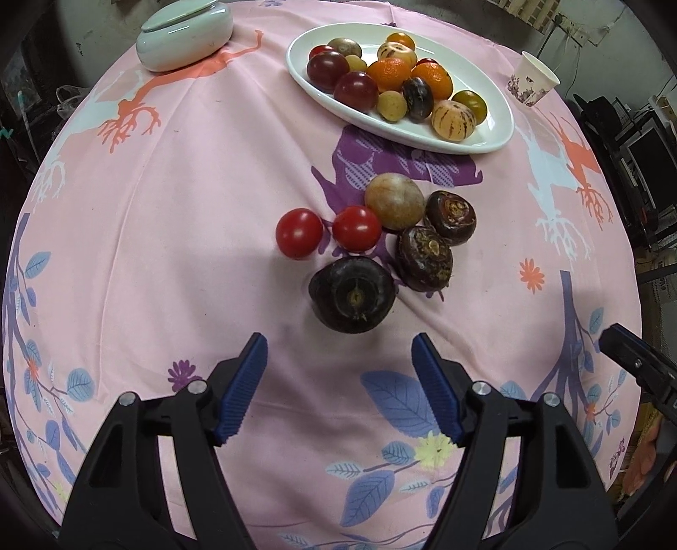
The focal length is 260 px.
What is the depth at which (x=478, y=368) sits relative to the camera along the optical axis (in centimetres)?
16.0

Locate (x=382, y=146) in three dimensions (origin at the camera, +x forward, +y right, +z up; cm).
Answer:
(19.9, 3.7, 10.3)

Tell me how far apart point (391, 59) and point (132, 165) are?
0.866ft

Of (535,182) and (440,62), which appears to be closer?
(535,182)

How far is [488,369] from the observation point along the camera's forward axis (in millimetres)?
160

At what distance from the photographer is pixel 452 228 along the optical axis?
0.543ft

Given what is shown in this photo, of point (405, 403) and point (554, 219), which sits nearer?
point (405, 403)

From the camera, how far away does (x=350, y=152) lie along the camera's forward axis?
195 millimetres

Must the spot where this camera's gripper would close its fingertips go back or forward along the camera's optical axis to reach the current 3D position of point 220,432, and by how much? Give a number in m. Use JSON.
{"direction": "back", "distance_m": 0.071}

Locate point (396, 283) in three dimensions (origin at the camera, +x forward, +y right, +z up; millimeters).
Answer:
(163, 37, -9)

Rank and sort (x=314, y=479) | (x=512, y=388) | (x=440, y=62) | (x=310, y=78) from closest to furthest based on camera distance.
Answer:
(x=314, y=479)
(x=512, y=388)
(x=310, y=78)
(x=440, y=62)

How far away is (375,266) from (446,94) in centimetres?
19.8

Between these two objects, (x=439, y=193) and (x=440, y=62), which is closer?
(x=439, y=193)

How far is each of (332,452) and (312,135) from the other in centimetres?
23.6

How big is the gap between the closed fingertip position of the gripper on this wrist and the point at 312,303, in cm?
3.6

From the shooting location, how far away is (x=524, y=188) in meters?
0.218

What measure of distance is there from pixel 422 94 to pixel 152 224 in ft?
0.788

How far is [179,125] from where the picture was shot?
0.182m

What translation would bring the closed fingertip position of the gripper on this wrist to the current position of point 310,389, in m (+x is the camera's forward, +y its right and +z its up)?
(0.015, -0.017, -0.039)

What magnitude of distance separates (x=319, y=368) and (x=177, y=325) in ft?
0.317

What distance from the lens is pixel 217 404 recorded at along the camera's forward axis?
6.8 centimetres

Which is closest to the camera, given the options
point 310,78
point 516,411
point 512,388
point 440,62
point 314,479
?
point 516,411

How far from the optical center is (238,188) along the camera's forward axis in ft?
0.567

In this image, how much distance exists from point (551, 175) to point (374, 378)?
32.2cm

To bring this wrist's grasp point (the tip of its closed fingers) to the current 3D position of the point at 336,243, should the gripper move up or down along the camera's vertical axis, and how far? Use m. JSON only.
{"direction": "up", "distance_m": 0.052}

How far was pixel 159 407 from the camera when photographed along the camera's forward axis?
0.064 m

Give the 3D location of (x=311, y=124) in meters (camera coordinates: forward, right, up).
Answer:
(0.199, -0.023, 0.125)
